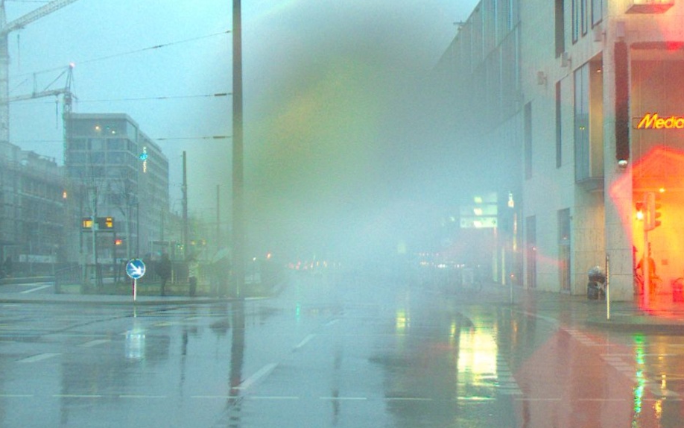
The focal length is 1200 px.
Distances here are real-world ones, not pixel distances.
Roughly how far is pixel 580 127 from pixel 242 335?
19854mm

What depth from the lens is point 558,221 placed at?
178 ft

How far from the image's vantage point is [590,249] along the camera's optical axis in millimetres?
50702

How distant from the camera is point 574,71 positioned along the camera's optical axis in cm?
5100

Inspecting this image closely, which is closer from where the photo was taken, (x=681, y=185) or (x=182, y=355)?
(x=182, y=355)

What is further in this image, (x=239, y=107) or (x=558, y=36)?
(x=558, y=36)

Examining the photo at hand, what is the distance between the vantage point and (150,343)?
39.4 m

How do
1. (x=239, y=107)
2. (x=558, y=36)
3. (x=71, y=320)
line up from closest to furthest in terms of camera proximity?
(x=71, y=320), (x=239, y=107), (x=558, y=36)

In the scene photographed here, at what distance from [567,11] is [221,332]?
2054 cm

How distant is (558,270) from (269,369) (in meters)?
39.7

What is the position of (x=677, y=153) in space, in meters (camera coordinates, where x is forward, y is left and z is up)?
(48.30, -13.57, 2.35)

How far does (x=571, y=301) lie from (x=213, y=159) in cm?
2283

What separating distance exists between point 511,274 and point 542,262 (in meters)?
2.23

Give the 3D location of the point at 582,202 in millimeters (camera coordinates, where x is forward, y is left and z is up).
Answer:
(50784, -10216, 479)

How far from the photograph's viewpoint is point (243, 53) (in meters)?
46.2

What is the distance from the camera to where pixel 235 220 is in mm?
45929

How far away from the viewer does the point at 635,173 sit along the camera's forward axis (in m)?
48.4

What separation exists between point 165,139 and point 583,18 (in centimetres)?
1779

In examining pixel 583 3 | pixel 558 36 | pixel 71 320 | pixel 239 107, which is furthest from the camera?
pixel 558 36

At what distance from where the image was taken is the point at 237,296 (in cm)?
4587

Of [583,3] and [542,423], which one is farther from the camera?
[542,423]

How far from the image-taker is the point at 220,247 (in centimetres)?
3951

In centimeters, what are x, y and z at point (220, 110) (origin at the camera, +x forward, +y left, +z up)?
(3982, 396, 322)
